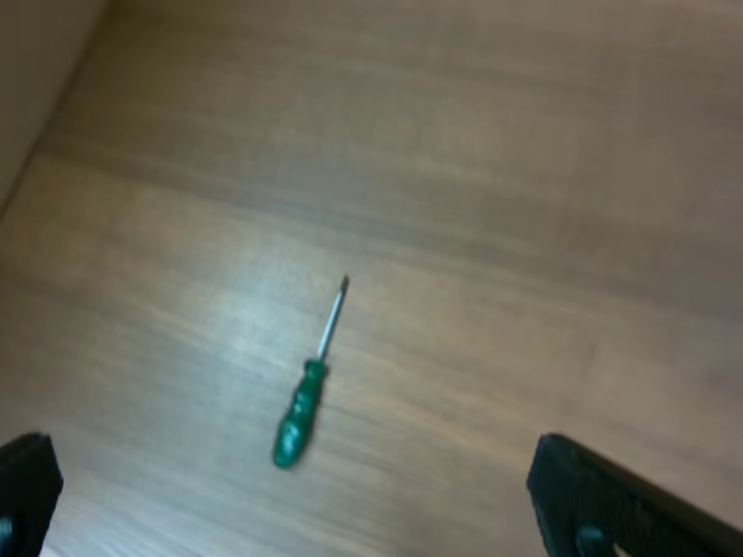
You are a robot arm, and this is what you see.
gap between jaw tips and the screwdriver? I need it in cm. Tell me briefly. Estimated at 24.1 centimetres.
